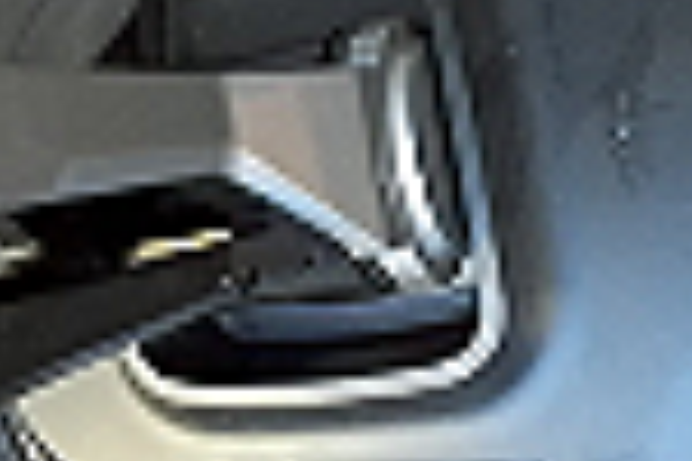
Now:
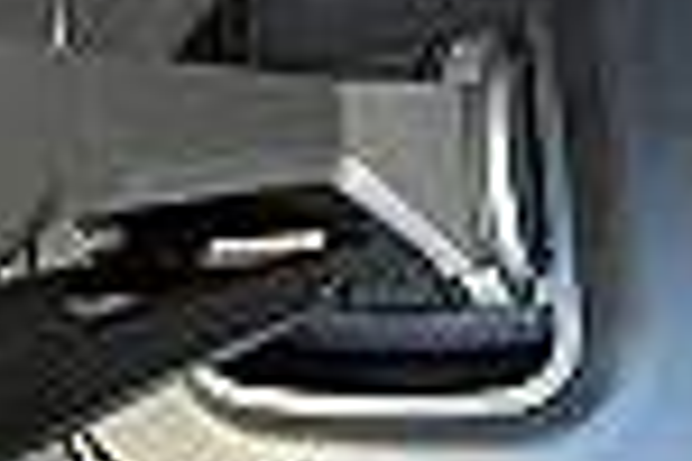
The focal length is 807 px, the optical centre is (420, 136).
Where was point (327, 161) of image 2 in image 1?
[216, 153]
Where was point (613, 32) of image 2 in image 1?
[515, 9]
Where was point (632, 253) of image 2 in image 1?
[549, 222]
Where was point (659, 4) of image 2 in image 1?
out of view
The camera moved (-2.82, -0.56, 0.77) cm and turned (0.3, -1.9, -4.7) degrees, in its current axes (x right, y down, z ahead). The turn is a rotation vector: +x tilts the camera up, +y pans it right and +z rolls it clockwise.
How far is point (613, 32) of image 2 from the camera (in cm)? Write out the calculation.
In image 1: (515, 9)
Lens distortion: small
Corrected for the turn = (515, 9) rotated by (-0.3, 1.9, 4.7) degrees = (552, 22)
Disparity in x = 552 - 613 = -61 px
Pixels from centre = 552 - 420 = 132 px
Depth = (focal length * move right - pixels from centre * move ahead) / disparity = (807 * (-2.82) - 132 * 0.77) / (-61) = (-2275.74 - 101.64) / (-61) = -2377.38 / (-61) = 39.0 cm
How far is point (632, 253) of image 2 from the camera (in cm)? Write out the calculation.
In image 1: (549, 222)
Lens distortion: small
Corrected for the turn = (549, 222) rotated by (-0.3, 1.9, 4.7) degrees = (569, 238)
Disparity in x = 569 - 632 = -63 px
Pixels from centre = 569 - 420 = 149 px
Depth = (focal length * move right - pixels from centre * move ahead) / disparity = (807 * (-2.82) - 149 * 0.77) / (-63) = (-2275.74 - 114.73) / (-63) = -2390.47 / (-63) = 37.9 cm
